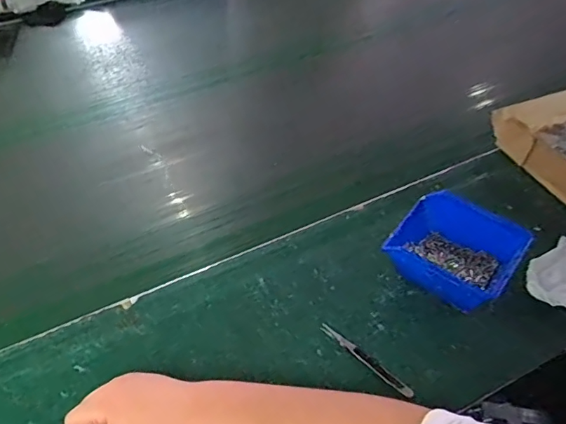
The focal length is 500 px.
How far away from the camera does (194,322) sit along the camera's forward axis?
58.4 centimetres

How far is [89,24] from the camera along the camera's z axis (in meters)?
1.161

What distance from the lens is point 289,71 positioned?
1316mm

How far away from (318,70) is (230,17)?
267mm

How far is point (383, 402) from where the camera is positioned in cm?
46.1

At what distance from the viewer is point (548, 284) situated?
0.634 meters

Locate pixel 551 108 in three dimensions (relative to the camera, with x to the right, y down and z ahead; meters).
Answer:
(0.435, -0.169, 0.884)

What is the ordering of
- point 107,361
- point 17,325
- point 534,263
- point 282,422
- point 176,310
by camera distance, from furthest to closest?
point 17,325 → point 534,263 → point 176,310 → point 107,361 → point 282,422

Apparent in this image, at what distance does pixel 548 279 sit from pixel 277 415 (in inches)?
15.51

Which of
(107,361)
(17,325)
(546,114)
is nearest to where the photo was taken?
(107,361)

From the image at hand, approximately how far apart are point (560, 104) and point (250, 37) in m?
0.748

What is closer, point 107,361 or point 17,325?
point 107,361

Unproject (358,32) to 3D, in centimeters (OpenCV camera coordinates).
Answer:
(16.3, -40.3, 117.3)

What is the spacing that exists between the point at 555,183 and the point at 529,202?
4.0 cm

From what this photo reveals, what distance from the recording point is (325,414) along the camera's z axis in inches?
17.02

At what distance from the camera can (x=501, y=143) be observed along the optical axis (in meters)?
0.833

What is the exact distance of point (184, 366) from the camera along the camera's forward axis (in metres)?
0.542

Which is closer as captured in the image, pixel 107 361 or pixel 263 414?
pixel 263 414

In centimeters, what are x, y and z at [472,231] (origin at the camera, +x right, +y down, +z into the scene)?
(25.1, 2.8, 70.7)

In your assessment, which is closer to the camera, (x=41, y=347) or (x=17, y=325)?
(x=41, y=347)

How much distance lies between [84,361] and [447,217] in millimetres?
502

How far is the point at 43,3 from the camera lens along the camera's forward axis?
1.088 m

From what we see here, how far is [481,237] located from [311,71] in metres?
0.721
